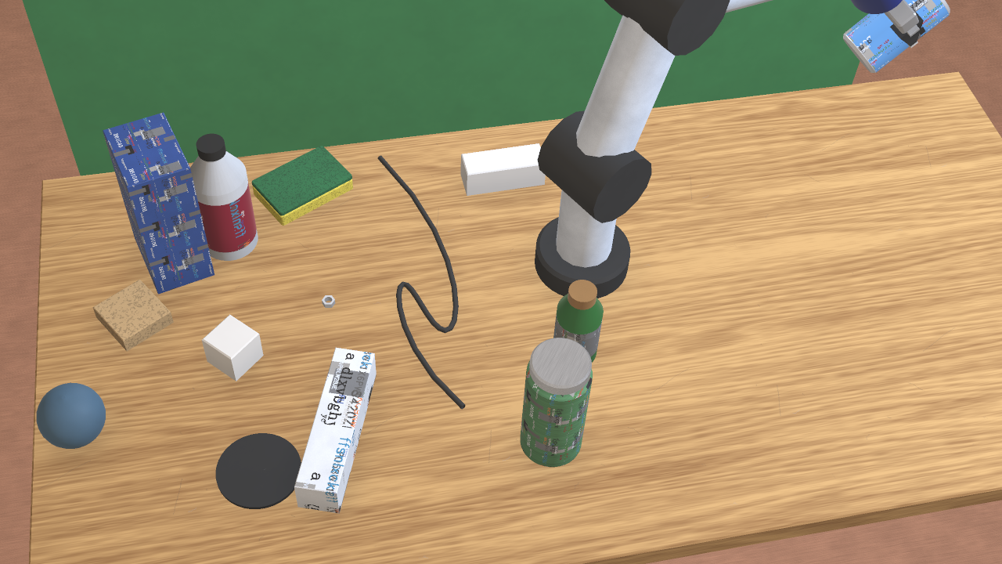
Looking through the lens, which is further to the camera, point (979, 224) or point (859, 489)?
point (979, 224)

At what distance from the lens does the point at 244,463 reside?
1.25 metres

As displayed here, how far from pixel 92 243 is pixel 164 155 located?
0.706ft

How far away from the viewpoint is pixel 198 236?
1.35 metres

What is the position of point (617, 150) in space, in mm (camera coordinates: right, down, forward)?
(120, -136, 1258)

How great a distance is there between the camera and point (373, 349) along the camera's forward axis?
1350 mm

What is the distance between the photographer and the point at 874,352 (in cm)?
137.3

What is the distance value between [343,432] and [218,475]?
0.14 m

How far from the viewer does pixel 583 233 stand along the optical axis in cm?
134.7

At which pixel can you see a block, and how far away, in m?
(501,169), 1.477 m

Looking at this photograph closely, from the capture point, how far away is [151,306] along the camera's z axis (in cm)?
135.1

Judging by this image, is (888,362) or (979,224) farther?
(979,224)

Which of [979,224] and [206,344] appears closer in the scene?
[206,344]

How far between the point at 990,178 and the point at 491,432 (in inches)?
29.21

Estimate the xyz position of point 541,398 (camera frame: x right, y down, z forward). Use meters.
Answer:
(0.038, 0.111, 1.169)

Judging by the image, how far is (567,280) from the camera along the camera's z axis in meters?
1.38

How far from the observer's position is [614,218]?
1.31 m

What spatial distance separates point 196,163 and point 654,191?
0.55 metres

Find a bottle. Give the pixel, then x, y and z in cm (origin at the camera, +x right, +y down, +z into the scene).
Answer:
[224, 200], at (-30.4, -9.0, 134.4)
